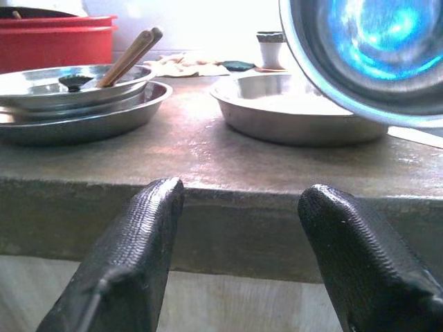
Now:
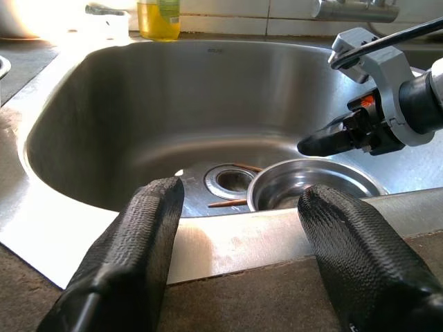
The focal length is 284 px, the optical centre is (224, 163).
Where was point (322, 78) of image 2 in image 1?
out of view
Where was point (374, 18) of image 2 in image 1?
out of view
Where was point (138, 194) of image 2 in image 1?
on the gripper
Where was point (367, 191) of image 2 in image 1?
out of view
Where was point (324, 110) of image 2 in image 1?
out of view
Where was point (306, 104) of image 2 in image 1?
out of view
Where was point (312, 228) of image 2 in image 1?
on the gripper
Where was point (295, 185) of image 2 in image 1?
out of view
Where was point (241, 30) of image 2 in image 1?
out of view
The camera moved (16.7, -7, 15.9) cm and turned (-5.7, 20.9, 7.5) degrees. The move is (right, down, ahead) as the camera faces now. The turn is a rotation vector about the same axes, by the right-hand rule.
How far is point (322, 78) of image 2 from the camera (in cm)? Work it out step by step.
Match in image 1: out of view, so can't triangulate
Depth by eye ≈ 50.5 cm
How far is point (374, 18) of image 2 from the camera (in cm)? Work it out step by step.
Match in image 1: out of view, so can't triangulate
Depth by eye ≈ 49.6 cm
